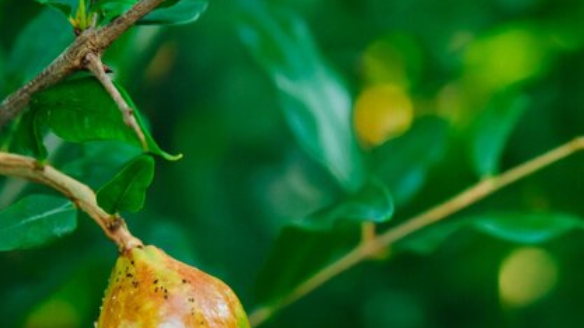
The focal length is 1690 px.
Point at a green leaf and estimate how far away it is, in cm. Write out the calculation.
Location: (306, 89)
Opposite edges: (254, 0), (359, 185)
Apparent span = √((359 - 254)² + (185 - 0)²) = 213 px
Actual span ≈ 4.5 cm
Distance = focal length × actual span / apparent span = 1690 × 4.5 / 213 = 35.7 cm
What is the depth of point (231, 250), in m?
0.485
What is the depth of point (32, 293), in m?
0.360
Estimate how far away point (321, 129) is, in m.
0.355
